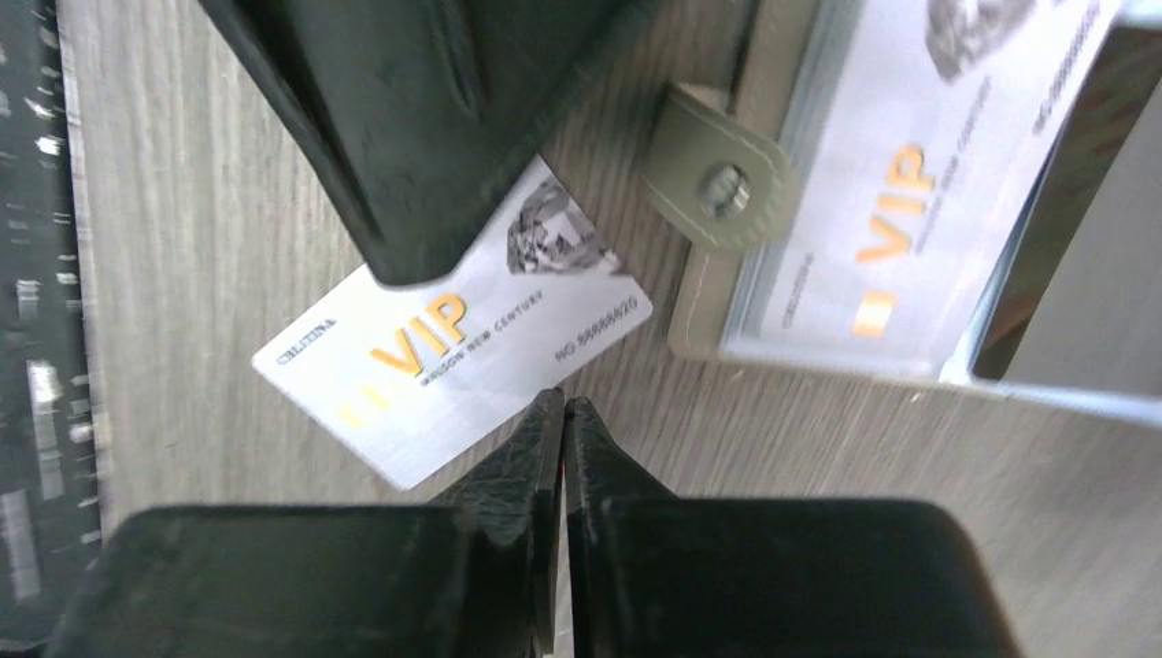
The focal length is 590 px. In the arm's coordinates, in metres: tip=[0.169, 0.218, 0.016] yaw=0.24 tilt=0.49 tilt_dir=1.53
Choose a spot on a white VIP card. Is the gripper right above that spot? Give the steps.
White VIP card: at (413, 363)
Spot straight below the gripper: (558, 393)
Error right in the image ≈ -0.036 m
Error up in the image ≈ 0.011 m
Image right, in the arm's axes = (cos(yaw), sin(yaw)) = (cos(0.24), sin(0.24)) = (0.971, 0.238)
Image up, in the arm's axes = (-sin(yaw), cos(yaw)) = (-0.238, 0.971)
Move = error right × image right + error up × image up = -0.036 × (0.971, 0.238) + 0.011 × (-0.238, 0.971) = (-0.038, 0.002) m
New position = tip + move = (0.169, 0.218) + (-0.038, 0.002) = (0.131, 0.220) m
Length of the move = √((-0.038)² + 0.002²) = 0.038 m
Lined up (within 0.02 m)? 0.038 ≥ 0.02, so no
